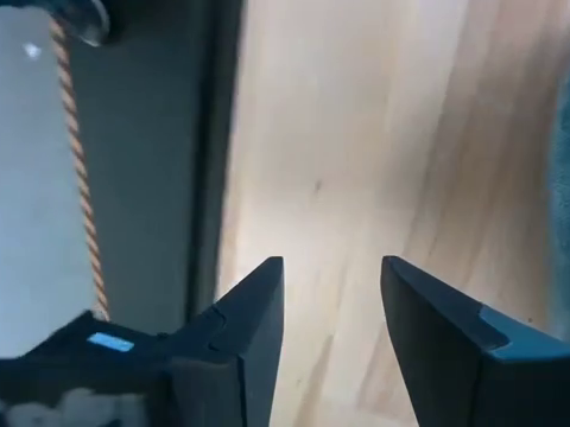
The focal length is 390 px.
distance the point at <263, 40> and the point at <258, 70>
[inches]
I'd say 0.4 inches.
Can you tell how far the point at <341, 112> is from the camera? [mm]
I'd estimate 137 millimetres.
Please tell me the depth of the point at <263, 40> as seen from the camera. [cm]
Roughly 13.6 centimetres from the viewpoint.
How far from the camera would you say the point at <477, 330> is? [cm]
Roughly 6.2 centimetres from the viewpoint.
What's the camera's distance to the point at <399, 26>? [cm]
It's roughly 12.2 centimetres from the lens.
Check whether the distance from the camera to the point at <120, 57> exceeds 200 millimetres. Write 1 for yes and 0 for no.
0
